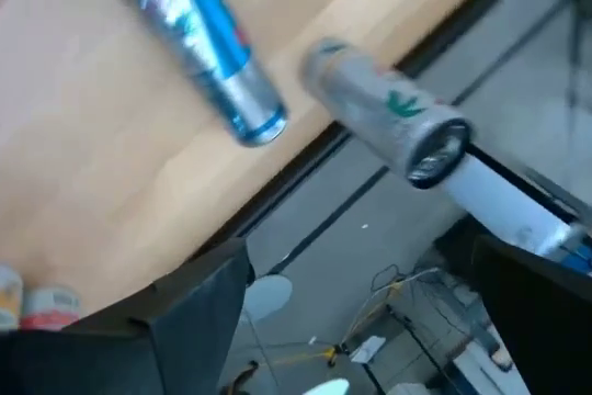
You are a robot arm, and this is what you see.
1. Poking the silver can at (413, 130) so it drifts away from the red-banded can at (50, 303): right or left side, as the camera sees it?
left
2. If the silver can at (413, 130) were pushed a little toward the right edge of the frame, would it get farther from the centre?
yes
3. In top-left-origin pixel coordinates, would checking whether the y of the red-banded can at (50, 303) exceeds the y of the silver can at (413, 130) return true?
yes
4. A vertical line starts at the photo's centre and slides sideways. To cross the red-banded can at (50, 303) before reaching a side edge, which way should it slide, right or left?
left
